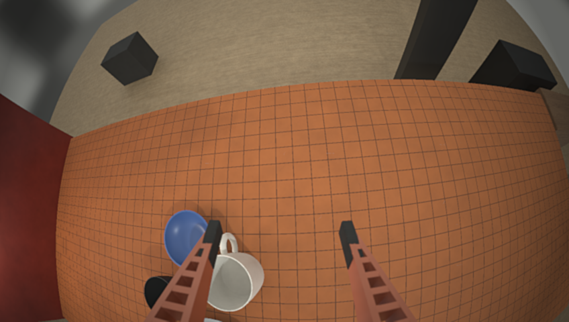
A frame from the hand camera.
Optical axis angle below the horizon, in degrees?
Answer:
70 deg
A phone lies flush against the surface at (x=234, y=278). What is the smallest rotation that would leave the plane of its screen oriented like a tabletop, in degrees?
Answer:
0 deg
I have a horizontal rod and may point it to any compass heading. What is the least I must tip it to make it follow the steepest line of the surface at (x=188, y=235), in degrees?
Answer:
0 deg
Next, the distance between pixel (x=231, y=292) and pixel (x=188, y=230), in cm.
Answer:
14.3 cm
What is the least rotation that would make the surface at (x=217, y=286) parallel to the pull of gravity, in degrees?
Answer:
3 deg
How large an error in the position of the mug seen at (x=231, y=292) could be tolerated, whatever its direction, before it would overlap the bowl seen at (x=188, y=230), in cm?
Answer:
1.7 cm
